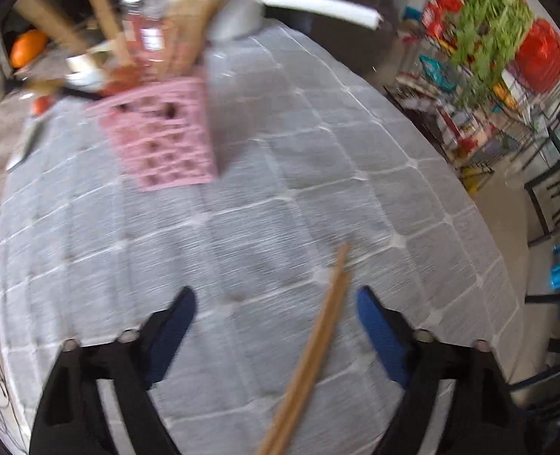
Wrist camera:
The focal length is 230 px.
What's the spatial distance between the grey checked counter at pixel (315, 153) and the spot at (197, 213)?

About 4.8 inches

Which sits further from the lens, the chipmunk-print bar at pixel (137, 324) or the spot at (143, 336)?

Not in this picture

Say the depth of the tablecloth at pixel (315, 171).

About 7.9 inches

Can you measure the spot at (215, 261) to the spot at (267, 175)?

About 3.3 inches

